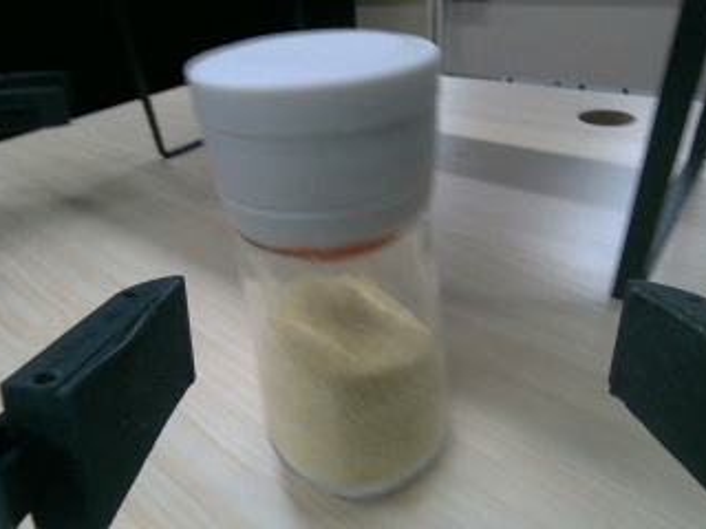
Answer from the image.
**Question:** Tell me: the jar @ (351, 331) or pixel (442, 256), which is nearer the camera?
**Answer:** the jar @ (351, 331)

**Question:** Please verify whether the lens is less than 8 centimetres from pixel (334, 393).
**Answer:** no

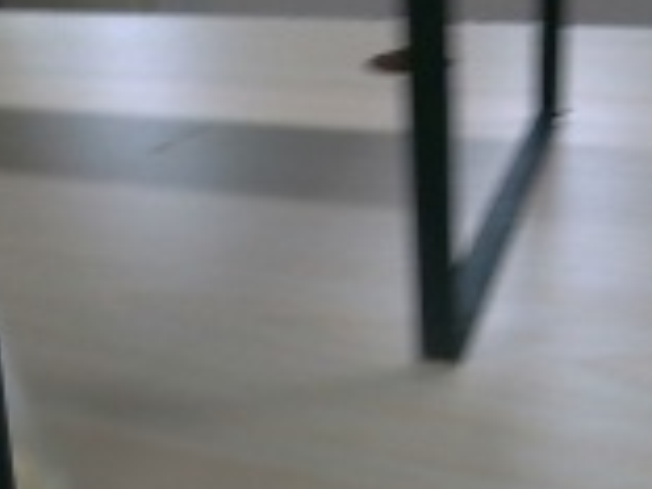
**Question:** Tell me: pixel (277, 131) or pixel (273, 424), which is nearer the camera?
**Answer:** pixel (273, 424)

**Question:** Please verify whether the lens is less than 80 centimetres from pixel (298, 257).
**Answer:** yes

